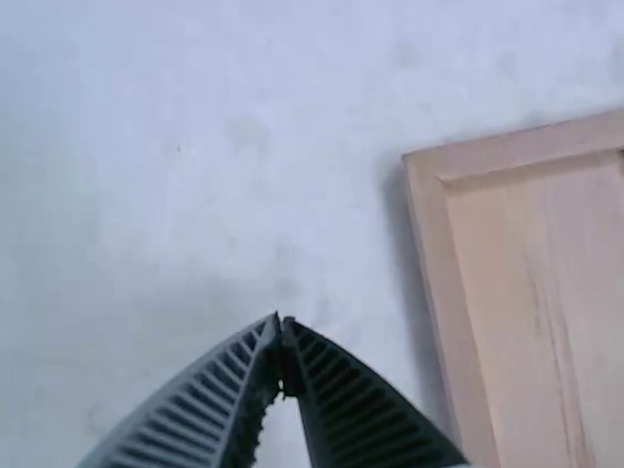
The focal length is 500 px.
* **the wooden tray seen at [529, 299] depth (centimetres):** 13.7
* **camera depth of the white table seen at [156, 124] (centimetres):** 14.5
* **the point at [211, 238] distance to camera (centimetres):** 14.3
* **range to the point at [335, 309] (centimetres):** 14.1
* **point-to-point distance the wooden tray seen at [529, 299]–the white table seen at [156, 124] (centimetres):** 11.7
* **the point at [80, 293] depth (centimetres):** 14.4
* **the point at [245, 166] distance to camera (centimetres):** 14.4
